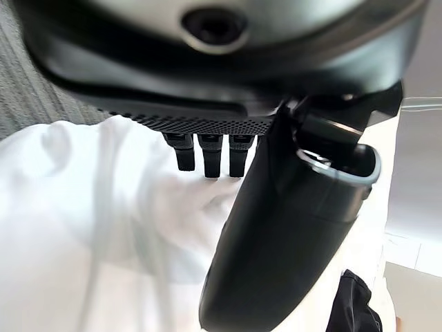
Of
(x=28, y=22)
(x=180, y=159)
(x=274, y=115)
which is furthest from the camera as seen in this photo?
(x=180, y=159)

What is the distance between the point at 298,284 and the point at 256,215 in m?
0.04

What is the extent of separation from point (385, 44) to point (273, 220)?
0.06 metres

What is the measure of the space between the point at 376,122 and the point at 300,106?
24 mm

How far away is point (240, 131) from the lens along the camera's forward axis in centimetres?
12.1

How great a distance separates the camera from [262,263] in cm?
8.3

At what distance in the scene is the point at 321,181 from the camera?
0.208 feet

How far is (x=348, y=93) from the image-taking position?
0.06 m

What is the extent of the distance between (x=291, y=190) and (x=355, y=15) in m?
0.05

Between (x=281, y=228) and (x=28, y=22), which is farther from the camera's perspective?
(x=281, y=228)

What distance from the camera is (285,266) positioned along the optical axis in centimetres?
8.4

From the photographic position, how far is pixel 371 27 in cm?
4.4

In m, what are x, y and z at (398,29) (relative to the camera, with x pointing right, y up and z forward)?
(0.036, 0.031, 0.045)

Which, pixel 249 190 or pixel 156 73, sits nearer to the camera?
pixel 156 73

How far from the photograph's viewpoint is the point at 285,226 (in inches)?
3.08

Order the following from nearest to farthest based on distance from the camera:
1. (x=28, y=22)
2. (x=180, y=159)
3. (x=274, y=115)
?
1. (x=28, y=22)
2. (x=274, y=115)
3. (x=180, y=159)

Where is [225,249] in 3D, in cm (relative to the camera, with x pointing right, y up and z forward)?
(-0.3, -3.4, 9.3)

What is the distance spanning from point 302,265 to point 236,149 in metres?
0.10

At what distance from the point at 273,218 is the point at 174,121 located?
0.179ft

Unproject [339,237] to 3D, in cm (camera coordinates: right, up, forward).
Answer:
(4.1, -2.4, 7.9)

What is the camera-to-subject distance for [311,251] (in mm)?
81

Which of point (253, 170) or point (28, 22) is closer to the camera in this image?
point (28, 22)

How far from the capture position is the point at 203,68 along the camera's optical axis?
51 mm
